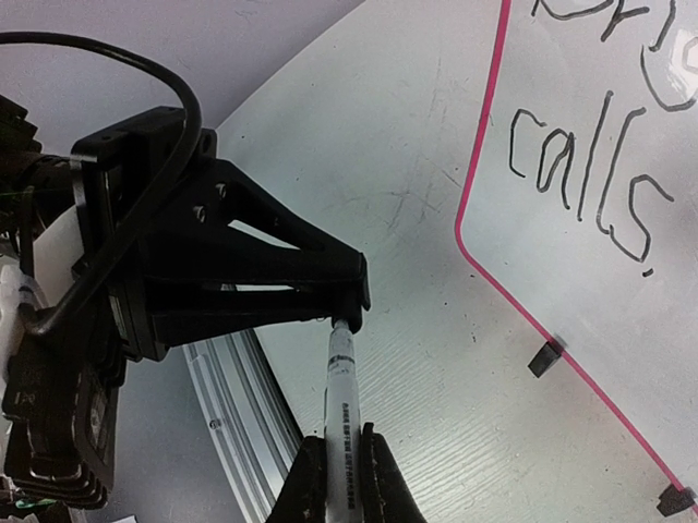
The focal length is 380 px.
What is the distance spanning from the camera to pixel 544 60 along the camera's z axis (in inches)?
6.23

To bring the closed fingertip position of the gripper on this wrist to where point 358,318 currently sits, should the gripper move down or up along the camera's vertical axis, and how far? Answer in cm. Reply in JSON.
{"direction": "up", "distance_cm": 3.0}

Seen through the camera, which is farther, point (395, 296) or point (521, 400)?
point (395, 296)

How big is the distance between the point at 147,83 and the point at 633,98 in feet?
1.991

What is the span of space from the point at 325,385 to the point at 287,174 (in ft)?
0.853

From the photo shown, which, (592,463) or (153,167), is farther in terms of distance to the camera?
(592,463)

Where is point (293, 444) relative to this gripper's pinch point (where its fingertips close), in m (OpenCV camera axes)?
(-0.047, 0.125, 0.236)

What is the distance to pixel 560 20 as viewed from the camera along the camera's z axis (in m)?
0.138

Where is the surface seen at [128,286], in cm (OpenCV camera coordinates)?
(-7.6, 0.9, 12.0)

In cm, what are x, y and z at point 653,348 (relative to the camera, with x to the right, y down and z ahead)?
(17.8, 5.0, 15.9)

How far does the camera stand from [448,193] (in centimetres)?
34.3

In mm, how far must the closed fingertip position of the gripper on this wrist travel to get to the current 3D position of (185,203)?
97

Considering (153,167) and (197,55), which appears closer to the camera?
(153,167)

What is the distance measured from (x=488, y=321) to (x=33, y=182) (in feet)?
1.026

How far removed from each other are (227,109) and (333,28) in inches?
8.93

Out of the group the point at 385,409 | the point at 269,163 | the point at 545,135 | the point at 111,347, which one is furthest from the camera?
the point at 269,163

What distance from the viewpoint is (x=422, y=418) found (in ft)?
0.940

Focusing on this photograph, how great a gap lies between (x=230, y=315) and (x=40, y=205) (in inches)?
3.66

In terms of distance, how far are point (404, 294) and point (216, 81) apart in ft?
1.541

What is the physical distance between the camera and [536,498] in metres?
0.220

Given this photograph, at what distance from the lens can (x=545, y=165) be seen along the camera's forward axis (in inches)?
7.45

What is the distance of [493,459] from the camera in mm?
248

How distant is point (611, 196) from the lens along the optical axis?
0.158m

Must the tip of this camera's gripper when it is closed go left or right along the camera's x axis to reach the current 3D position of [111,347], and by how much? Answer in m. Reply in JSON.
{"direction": "left", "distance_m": 0.066}

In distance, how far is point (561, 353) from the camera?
0.232 m

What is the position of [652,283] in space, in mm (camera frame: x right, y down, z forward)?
(163, 12, 150)

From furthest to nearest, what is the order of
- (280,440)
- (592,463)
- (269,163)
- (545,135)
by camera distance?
(269,163)
(280,440)
(592,463)
(545,135)
